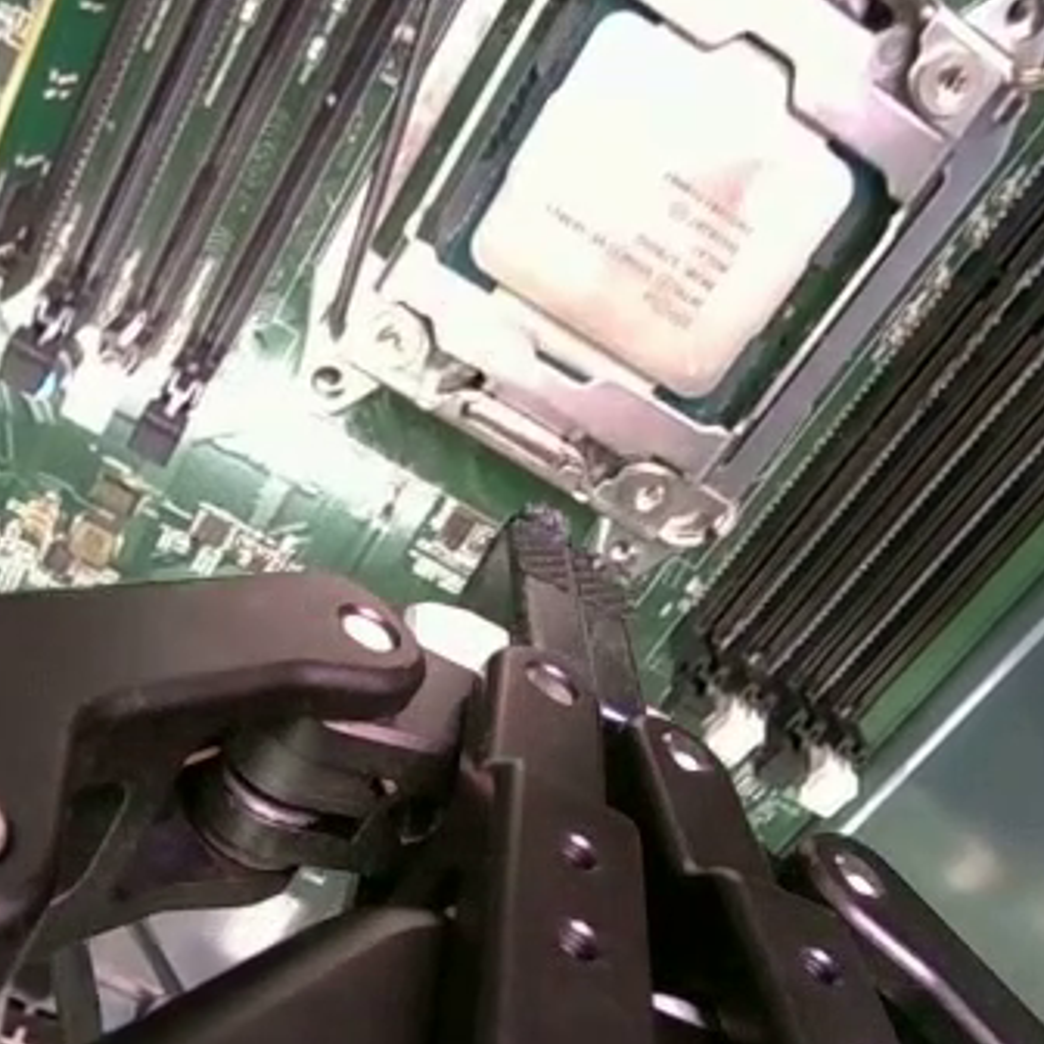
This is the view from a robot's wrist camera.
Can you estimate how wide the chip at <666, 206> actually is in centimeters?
I'd estimate 4.3 centimeters.
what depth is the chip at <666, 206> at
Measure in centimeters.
It's 17.1 centimeters away.
